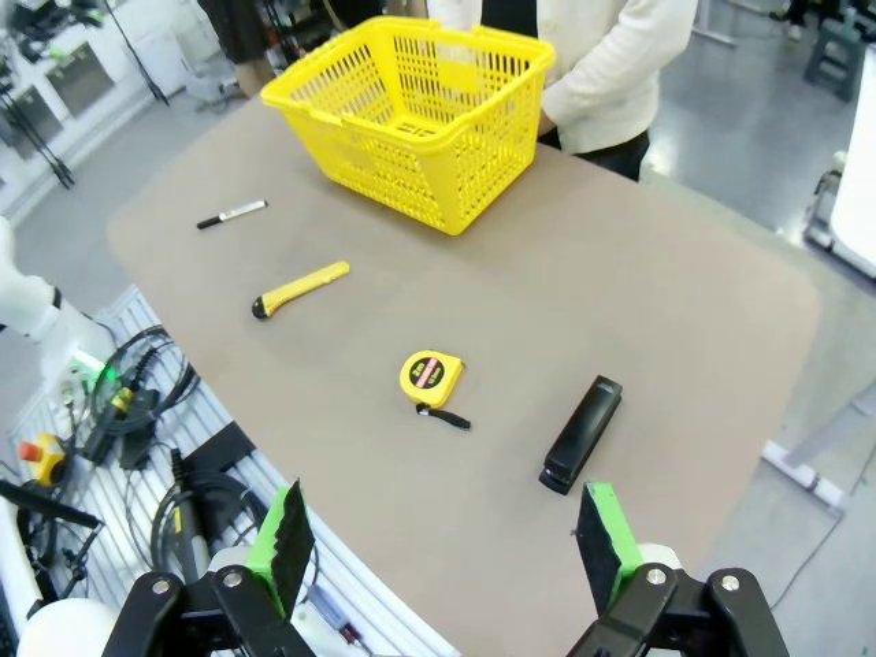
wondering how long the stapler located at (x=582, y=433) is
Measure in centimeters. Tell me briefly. About 11.9 cm.
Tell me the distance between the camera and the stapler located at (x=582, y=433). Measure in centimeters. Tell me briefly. Depth: 44.3 cm.
